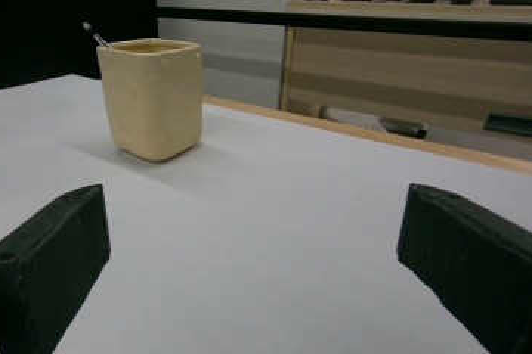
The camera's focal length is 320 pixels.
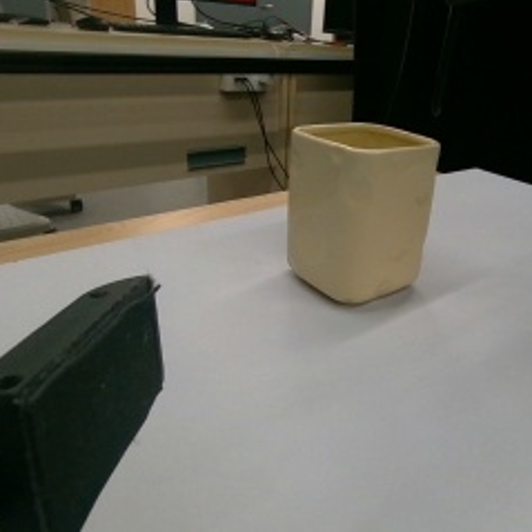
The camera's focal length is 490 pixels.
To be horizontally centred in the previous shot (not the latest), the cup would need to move right.
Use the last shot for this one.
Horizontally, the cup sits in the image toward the right.
